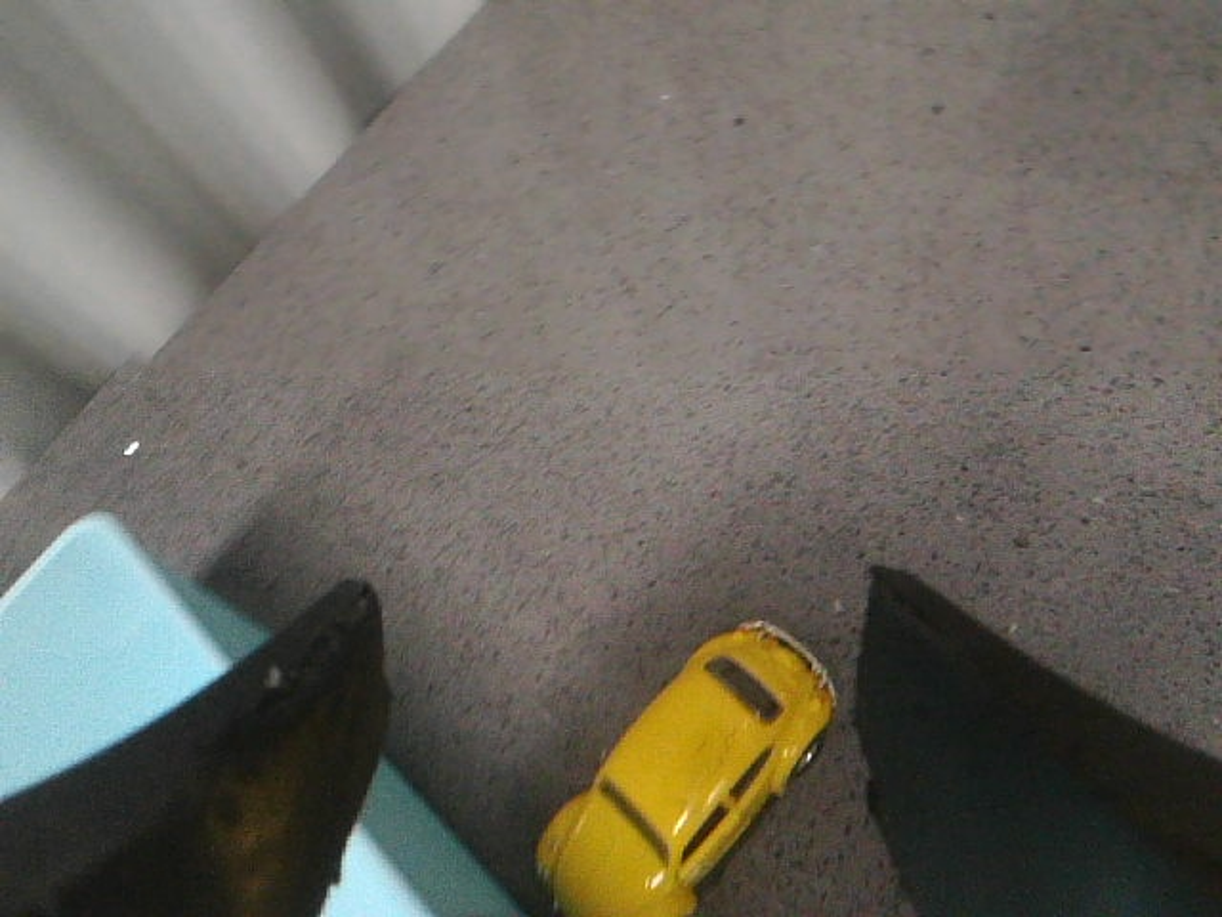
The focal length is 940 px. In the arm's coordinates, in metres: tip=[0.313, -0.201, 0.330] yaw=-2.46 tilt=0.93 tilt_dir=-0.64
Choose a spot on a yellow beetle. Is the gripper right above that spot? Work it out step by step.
Yellow beetle: pixel (739, 721)
Where the gripper would land: (791, 866)
Gap right in the picture: about -0.009 m
Gap up in the picture: about 0.035 m
Picture right, in the arm's axes = (cos(yaw), sin(yaw)) = (cos(-2.46), sin(-2.46)) = (-0.777, -0.630)
Picture up, in the arm's axes = (-sin(yaw), cos(yaw)) = (0.630, -0.777)
Move = gap right * picture right + gap up * picture up = -0.009 * (-0.777, -0.630) + 0.035 * (0.630, -0.777) = (0.029, -0.022) m
Target = tip + move = (0.313, -0.201) + (0.029, -0.022) = (0.342, -0.223) m
Distance to move = sqrt(0.029^2 + (-0.022)^2) = 0.036 m
Lined up (within 0.02 m)? 0.036 >= 0.02, so no
